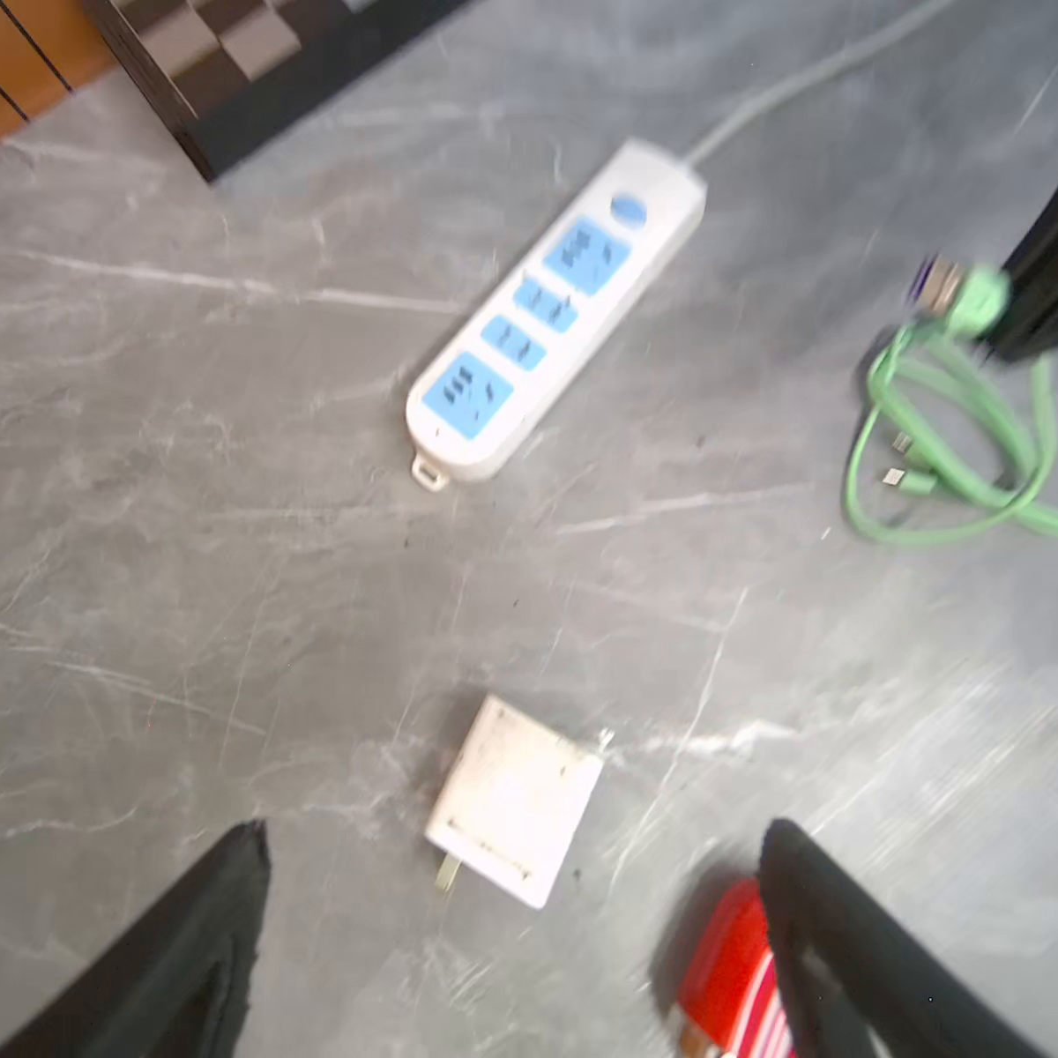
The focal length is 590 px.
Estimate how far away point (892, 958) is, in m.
0.069
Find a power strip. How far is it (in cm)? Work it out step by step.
Position in the image: (513, 358)
Opposite edges: (414, 476), (679, 160)
Size in pixels = sqrt((679 - 414)^2 + (476 - 160)^2) = 412 px
Physical size: about 20.3 cm
Depth = focal length * physical size / size in pixels = 590 * 20.3 / 412 = 29.1 cm
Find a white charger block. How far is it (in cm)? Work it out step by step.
Position in the image: (519, 784)
Opposite edges: (451, 770), (574, 832)
Size in pixels = sqrt((574 - 451)^2 + (832 - 770)^2) = 138 px
Physical size: about 5.2 cm
Depth = focal length * physical size / size in pixels = 590 * 5.2 / 138 = 22.2 cm
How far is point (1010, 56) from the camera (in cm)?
33.9
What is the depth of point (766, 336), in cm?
30.7
